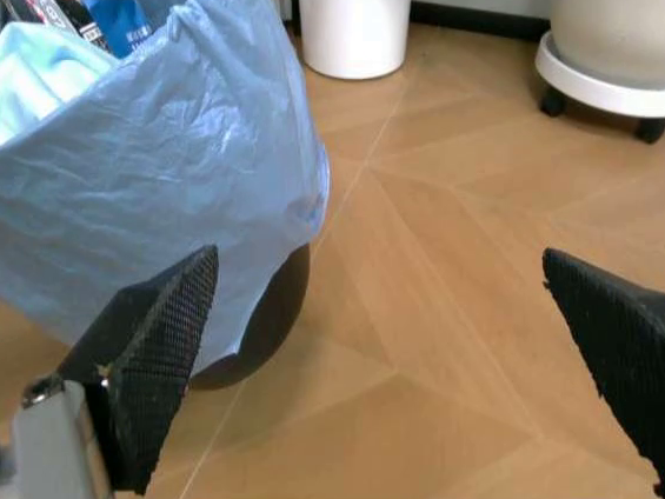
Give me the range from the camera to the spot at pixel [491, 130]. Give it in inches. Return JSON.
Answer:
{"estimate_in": 38.4}
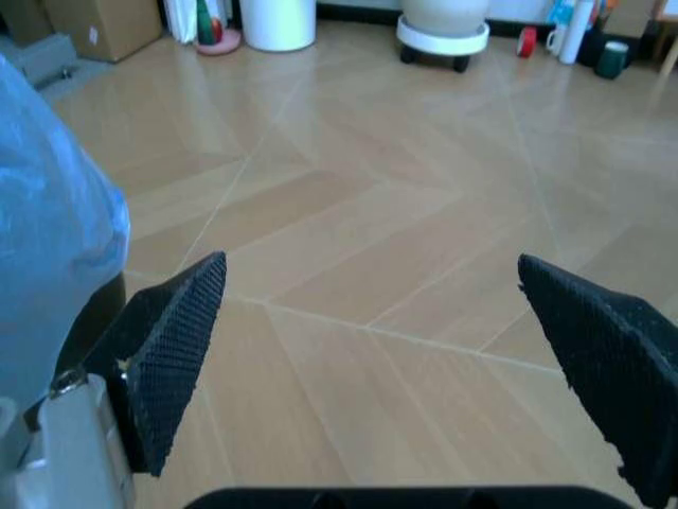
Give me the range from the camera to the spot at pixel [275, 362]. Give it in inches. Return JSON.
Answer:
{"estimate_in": 23.1}
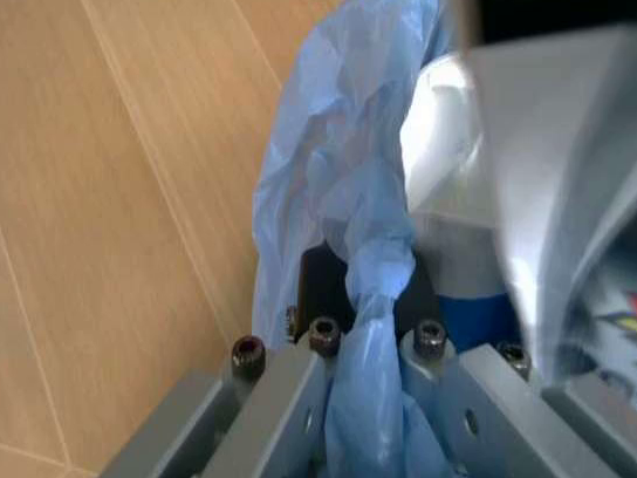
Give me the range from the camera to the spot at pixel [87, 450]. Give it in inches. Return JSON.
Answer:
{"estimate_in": 12.1}
